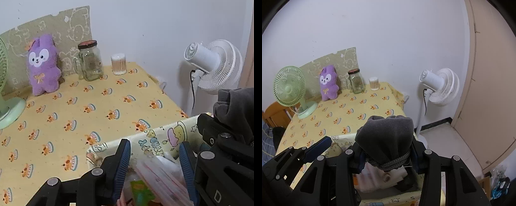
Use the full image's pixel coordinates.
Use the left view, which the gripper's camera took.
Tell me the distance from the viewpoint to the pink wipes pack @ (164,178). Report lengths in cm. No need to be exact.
~16 cm
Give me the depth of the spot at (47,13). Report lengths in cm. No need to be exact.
~46 cm
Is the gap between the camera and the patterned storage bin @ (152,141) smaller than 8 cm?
No
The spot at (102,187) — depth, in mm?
~73 mm
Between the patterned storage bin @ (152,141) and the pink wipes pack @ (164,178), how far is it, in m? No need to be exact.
~0.06 m
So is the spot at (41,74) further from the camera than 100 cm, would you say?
No
